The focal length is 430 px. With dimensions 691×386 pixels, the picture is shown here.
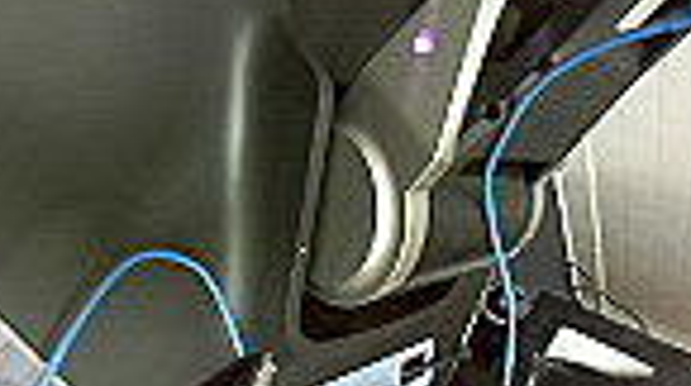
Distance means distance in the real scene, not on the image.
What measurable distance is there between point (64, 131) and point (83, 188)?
0.028m

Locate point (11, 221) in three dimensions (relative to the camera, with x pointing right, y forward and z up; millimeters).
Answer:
(-149, 180, -13)

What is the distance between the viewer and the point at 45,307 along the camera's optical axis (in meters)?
0.193

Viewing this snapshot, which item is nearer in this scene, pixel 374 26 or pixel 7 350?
pixel 374 26

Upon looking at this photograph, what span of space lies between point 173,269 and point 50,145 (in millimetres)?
90

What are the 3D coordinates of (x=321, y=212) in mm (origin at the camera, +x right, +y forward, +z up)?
(-15, 263, -12)

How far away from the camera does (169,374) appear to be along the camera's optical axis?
0.245 m

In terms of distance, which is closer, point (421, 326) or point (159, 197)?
point (159, 197)

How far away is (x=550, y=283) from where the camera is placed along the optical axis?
1700 mm

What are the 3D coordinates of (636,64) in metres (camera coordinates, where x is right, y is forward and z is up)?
(0.158, 0.245, 0.070)

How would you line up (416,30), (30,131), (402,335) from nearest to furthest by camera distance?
(30,131), (416,30), (402,335)

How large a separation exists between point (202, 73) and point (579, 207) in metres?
1.545

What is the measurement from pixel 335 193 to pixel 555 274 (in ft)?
5.586

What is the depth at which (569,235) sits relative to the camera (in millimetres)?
1665

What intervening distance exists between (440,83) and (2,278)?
22.1 cm

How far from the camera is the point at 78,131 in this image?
0.195 m

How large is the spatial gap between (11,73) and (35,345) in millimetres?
125

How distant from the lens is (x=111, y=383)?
0.725ft

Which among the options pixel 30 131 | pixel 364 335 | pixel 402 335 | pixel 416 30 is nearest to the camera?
pixel 30 131

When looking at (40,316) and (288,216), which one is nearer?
(40,316)

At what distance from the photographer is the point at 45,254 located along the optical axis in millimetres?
191

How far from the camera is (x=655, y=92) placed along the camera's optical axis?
1038 mm

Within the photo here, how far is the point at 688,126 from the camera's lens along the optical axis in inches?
41.69
